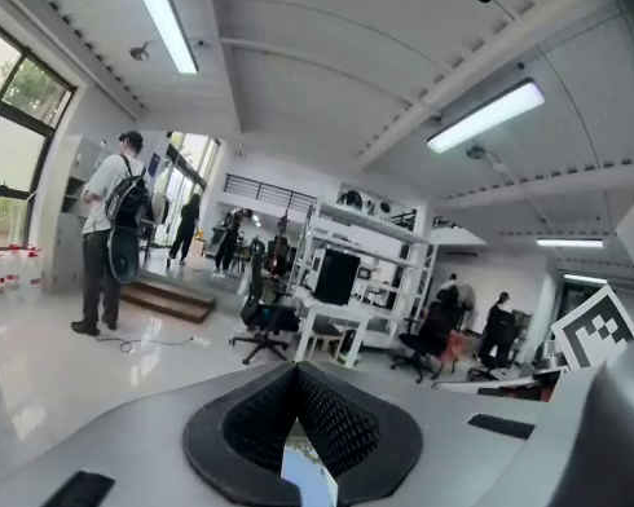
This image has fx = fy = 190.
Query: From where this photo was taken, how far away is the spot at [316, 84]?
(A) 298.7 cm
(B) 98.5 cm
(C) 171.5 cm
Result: C
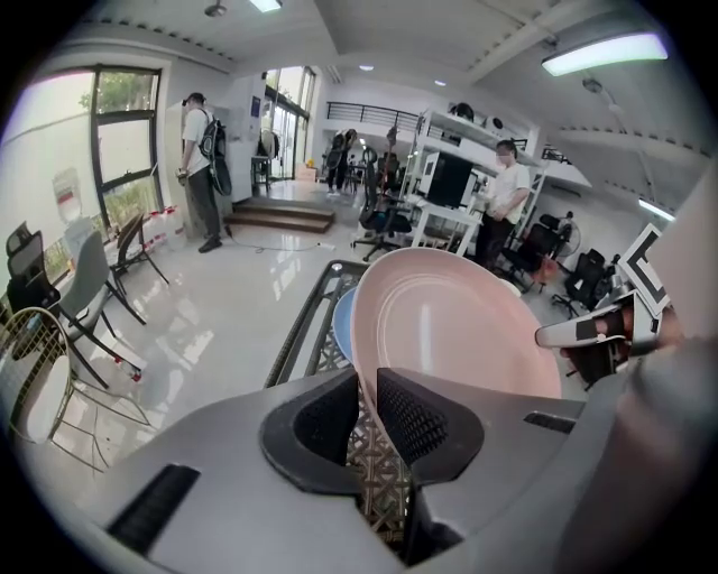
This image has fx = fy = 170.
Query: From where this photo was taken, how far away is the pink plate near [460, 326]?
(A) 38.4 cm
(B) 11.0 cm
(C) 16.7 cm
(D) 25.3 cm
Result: C
